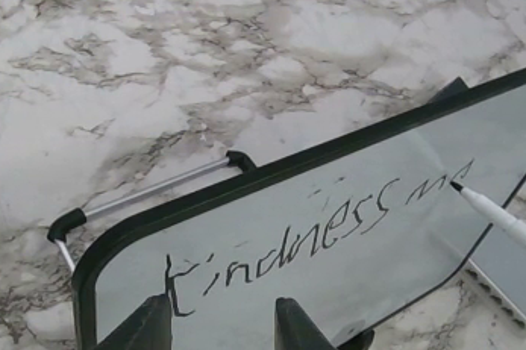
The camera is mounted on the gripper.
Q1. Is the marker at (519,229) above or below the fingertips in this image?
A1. Above

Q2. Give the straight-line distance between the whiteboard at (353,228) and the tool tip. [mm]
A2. 119 mm

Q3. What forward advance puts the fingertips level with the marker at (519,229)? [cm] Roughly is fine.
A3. 10 cm

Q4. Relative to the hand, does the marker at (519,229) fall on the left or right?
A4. Right

